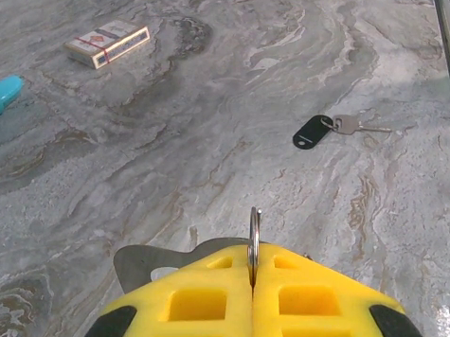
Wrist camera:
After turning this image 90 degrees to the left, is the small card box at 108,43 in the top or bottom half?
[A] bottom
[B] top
A
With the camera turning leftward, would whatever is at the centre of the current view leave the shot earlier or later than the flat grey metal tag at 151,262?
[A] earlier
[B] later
A
